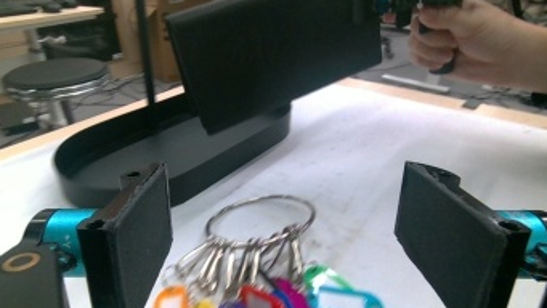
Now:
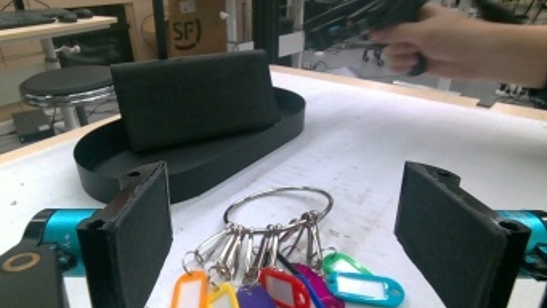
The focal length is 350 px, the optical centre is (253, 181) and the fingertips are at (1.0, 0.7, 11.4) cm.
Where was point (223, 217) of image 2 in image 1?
[205, 228]
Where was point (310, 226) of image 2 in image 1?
[291, 240]
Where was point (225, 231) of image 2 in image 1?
[207, 244]
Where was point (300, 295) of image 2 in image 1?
out of view
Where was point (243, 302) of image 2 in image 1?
out of view
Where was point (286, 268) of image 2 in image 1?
[267, 283]
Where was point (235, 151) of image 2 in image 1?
[220, 156]
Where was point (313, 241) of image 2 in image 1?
[294, 255]
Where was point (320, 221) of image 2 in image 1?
[302, 234]
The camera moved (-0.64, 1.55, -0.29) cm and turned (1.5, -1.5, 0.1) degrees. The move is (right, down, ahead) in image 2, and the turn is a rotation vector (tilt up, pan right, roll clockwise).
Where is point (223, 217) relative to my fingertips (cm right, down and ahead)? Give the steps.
Same point in image 1: (205, 228)
Lens distortion: small
Corrected for the turn = (205, 228) rotated by (-1.5, 1.5, -0.1) degrees = (214, 237)
Disparity in y = 237 - 217 = 20 px
Pixels from centre = 237 - 181 = 56 px
Depth = (focal length * move down - pixels from centre * move ahead) / disparity = (350 * 1.55 - 56 * (-0.29)) / 20 = (542.5 - (-16.24)) / 20 = 558.74 / 20 = 27.9 cm
Right of the camera = (x - centre x) * depth / focal length = (223 - 253) * 27.9 / 350 = -2.4 cm
Down from the camera = (y - centre y) * depth / focal length = (217 - 181) * 27.9 / 350 = 2.9 cm
Offset = (right, down, depth) - fingertips = (-2.4, 2.9, 27.9) - (1.0, 0.7, 11.4) = (-3.4, 2.2, 16.5) cm
If I closed now, would that point be between the fingertips? no
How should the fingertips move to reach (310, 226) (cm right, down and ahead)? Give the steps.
Same point in image 1: (291, 240)
Lens distortion: small
Corrected for the turn = (291, 240) rotated by (-1.5, 1.5, -0.1) degrees = (301, 250)
Disparity in y = 250 - 226 = 24 px
Pixels from centre = 250 - 181 = 69 px
Depth = (focal length * move down - pixels from centre * move ahead) / disparity = (350 * 1.55 - 69 * (-0.29)) / 24 = (542.5 - (-20.01)) / 24 = 562.51 / 24 = 23.4 cm
Right of the camera = (x - centre x) * depth / focal length = (310 - 253) * 23.4 / 350 = 3.8 cm
Down from the camera = (y - centre y) * depth / focal length = (226 - 181) * 23.4 / 350 = 3.0 cm
Offset = (right, down, depth) - fingertips = (3.8, 3.0, 23.4) - (1.0, 0.7, 11.4) = (2.8, 2.3, 12.0) cm
If I closed now, would that point be between the fingertips? no
